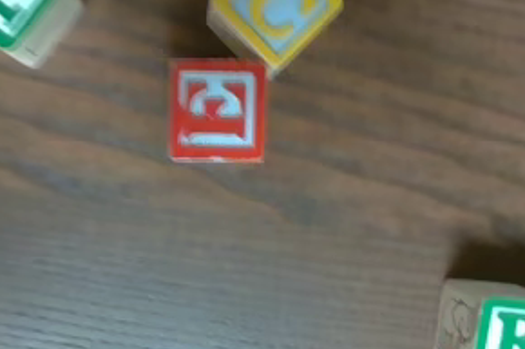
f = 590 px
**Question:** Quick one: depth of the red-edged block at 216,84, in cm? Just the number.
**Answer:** 17.8

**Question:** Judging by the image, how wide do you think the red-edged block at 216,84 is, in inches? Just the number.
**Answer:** 1.1

